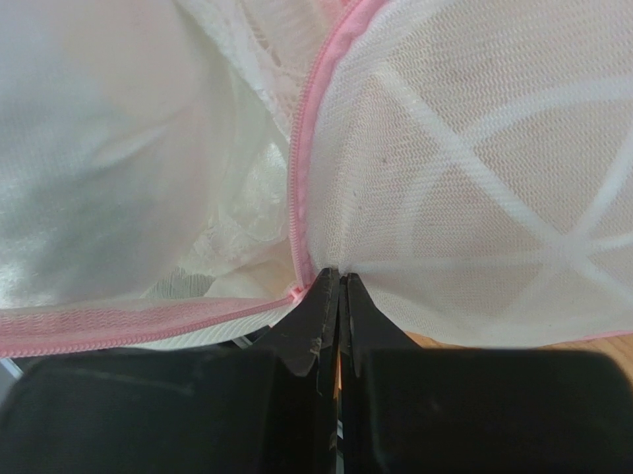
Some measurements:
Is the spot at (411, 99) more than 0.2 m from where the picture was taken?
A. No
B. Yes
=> A
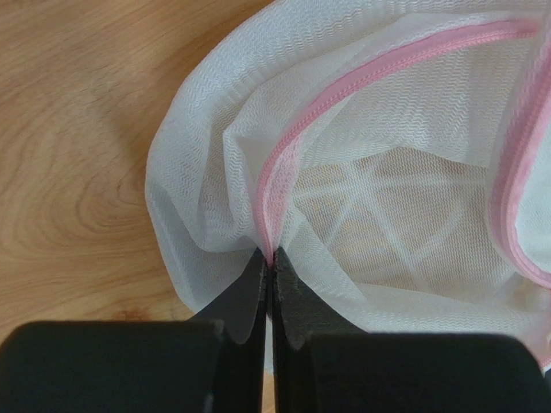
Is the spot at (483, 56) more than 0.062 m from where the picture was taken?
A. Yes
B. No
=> A
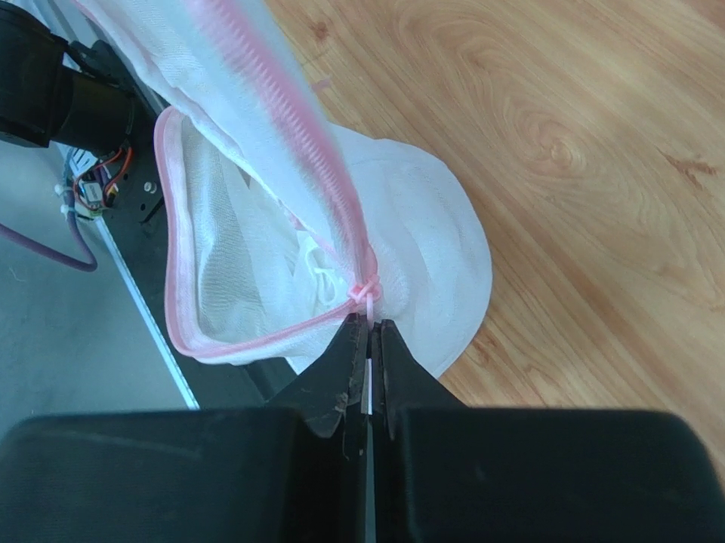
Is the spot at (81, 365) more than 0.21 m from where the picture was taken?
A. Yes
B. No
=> A
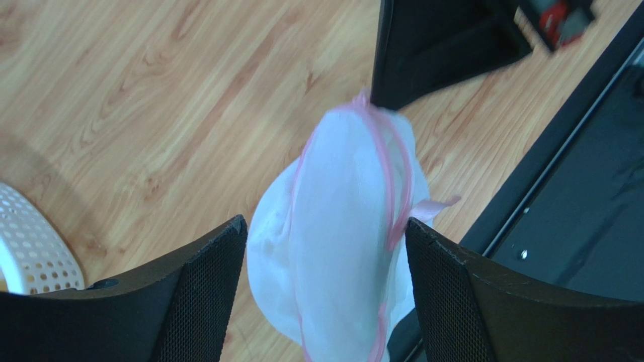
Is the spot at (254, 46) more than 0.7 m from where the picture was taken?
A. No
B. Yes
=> A
